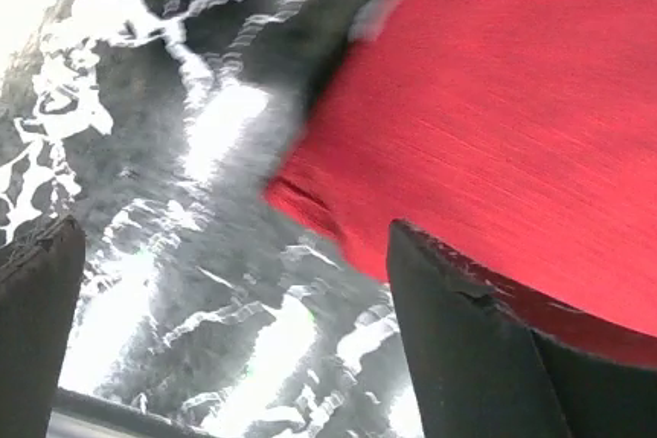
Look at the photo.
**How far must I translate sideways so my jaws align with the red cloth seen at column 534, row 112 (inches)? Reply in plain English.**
3.6 inches to the right to line up with the red cloth seen at column 534, row 112.

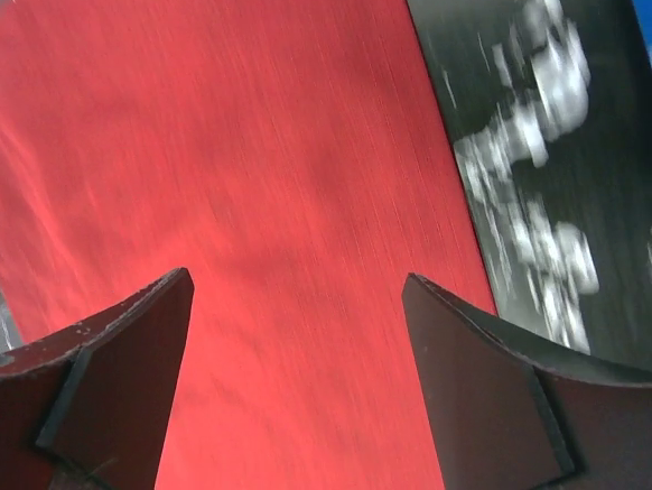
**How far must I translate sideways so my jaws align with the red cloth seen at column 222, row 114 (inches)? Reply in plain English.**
1.7 inches to the left to line up with the red cloth seen at column 222, row 114.

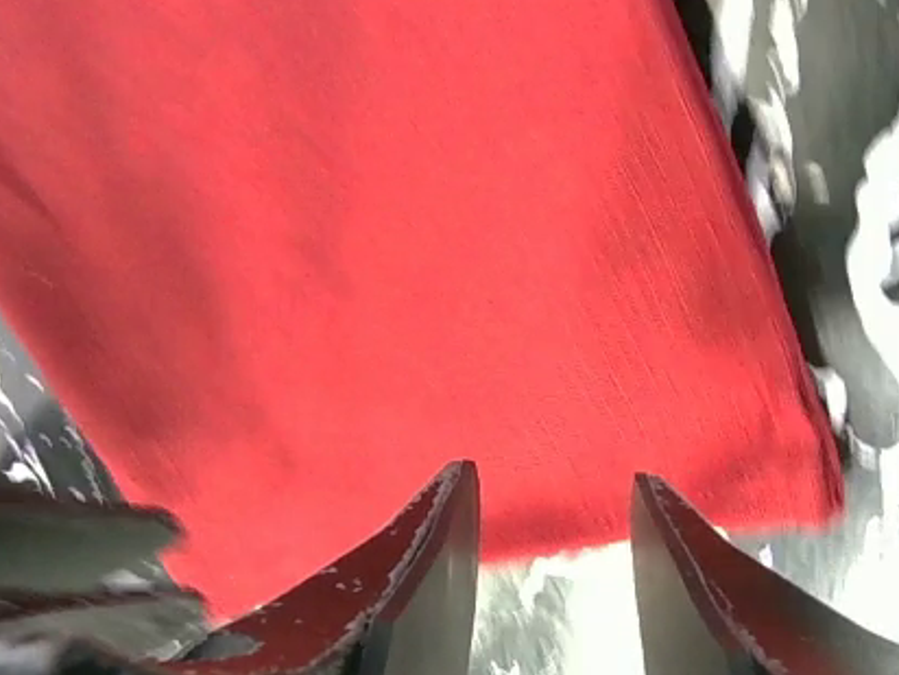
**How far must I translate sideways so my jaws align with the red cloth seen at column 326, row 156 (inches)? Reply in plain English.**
2.1 inches to the left to line up with the red cloth seen at column 326, row 156.

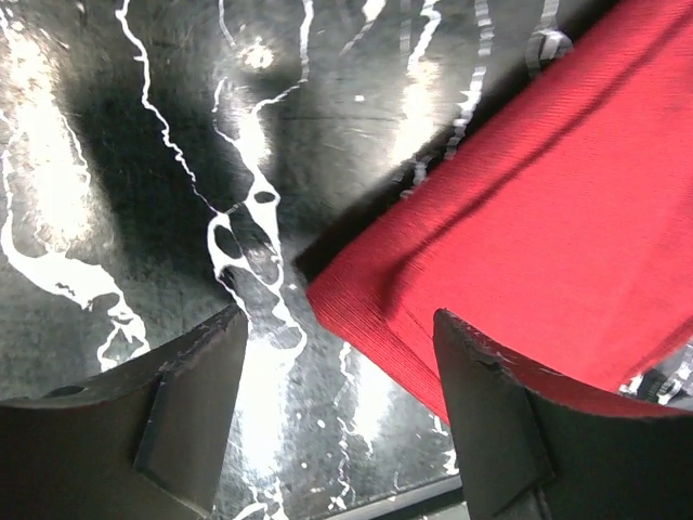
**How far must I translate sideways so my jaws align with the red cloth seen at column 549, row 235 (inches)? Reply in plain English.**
3.4 inches to the right to line up with the red cloth seen at column 549, row 235.

